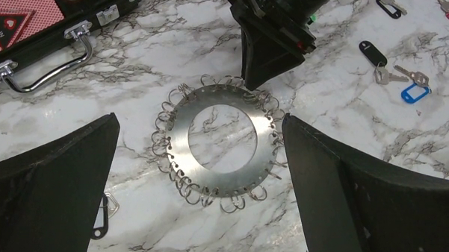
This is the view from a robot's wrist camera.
Question: To shove the black oval-tagged key at pixel column 370, row 51 toward the middle of the image, which side of it do you press on, right or left?
A. left B. right
Answer: B.

Question: Annotating this image, I draw a line starting at the gripper and ending at the small blue-tagged key at pixel column 408, row 98. Does it head right or left?
A. left B. right
Answer: B.

